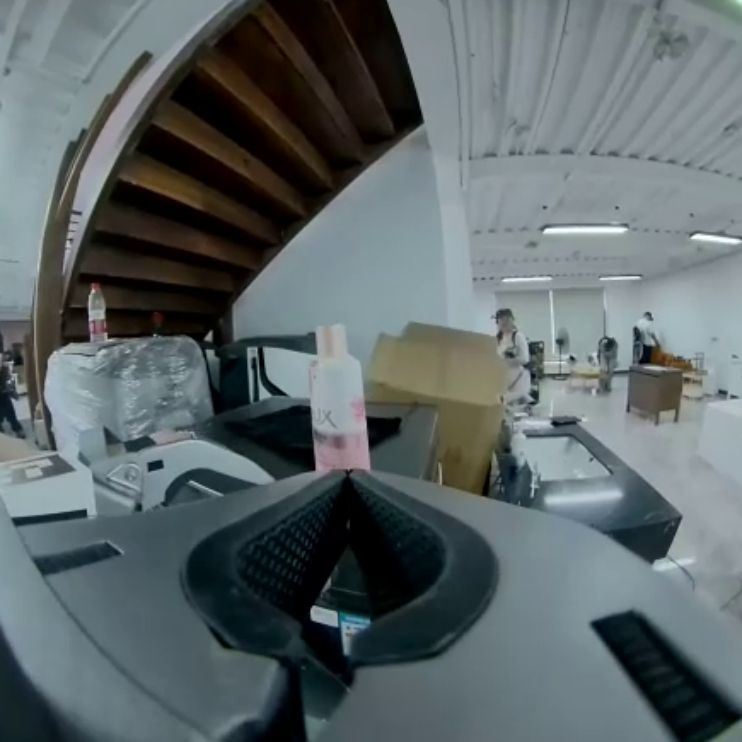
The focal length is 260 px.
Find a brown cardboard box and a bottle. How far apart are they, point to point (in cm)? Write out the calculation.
Brown cardboard box: pixel (446, 367), depth ≈ 99.3 cm
Bottle: pixel (338, 417), depth ≈ 23.5 cm
Offset in the image plane ≈ 37.2 cm
Depth offset = 99.3 - 23.5 = 75.8 cm
Total distance = √(offset in the image plane² + depth offset²) = √(37.2² + 75.8²) = 84.4 cm
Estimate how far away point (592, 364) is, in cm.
437.8
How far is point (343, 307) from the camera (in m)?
1.732
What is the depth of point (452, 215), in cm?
173.7
